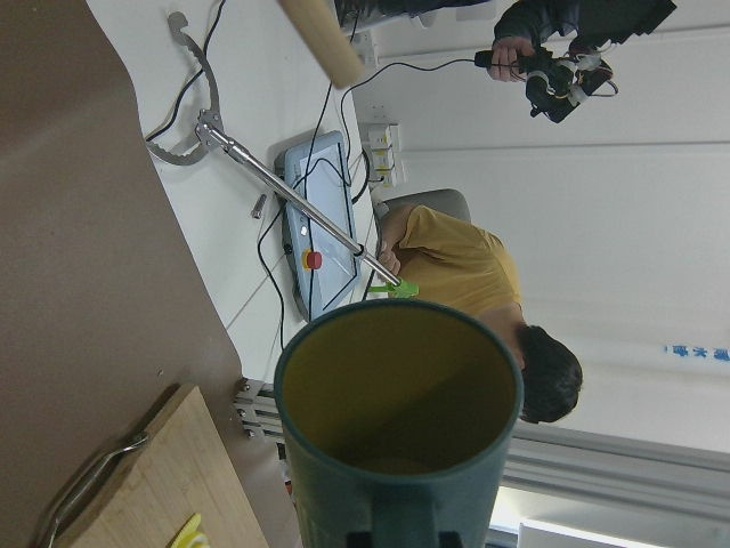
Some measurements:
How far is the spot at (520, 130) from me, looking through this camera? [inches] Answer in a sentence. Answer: The depth is 90.3 inches.
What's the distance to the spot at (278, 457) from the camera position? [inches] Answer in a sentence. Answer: It's about 25.4 inches away.
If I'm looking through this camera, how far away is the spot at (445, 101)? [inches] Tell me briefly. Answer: Somewhere near 91.6 inches.
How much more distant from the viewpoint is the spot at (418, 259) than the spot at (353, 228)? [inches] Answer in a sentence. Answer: Depth difference is 16.9 inches.
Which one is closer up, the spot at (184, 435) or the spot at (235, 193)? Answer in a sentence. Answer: The closer one is the spot at (184, 435).
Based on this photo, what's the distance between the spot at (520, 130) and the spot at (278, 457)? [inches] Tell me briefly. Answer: Approximately 79.2 inches.
